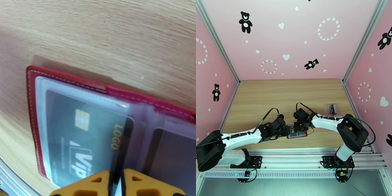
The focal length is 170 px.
Relative to the jaws, the side-to-side position of the dark grey credit card at (68, 134) is 30 millimeters left.
Centering the claw on the dark-red card holder at (81, 83) means moving it 20 millimeters left and 48 millimeters up.
In this image, the depth of the dark grey credit card at (68, 134) is roughly 98 millimeters.
